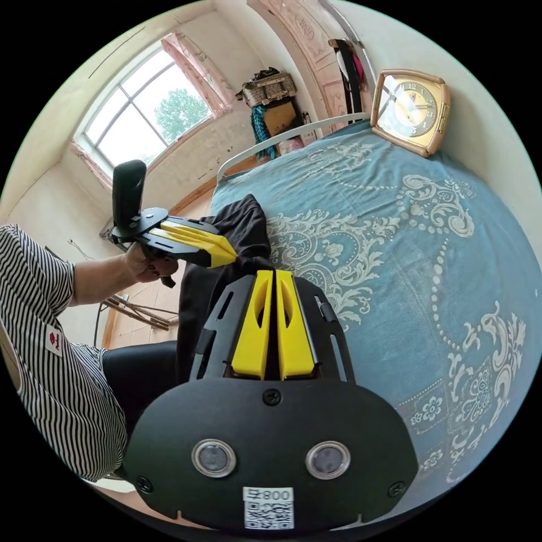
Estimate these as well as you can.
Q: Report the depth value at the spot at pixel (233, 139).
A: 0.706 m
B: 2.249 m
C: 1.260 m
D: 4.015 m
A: B
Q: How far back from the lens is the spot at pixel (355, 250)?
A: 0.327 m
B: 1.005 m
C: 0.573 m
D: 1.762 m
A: A
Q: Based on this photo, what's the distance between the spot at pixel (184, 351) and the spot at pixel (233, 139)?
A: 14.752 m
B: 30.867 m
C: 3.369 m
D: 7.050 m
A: C
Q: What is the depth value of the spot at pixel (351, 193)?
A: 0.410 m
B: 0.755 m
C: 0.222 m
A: A
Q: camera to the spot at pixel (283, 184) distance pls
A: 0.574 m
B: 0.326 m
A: A
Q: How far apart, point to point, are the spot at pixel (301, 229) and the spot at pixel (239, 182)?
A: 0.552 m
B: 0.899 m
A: A
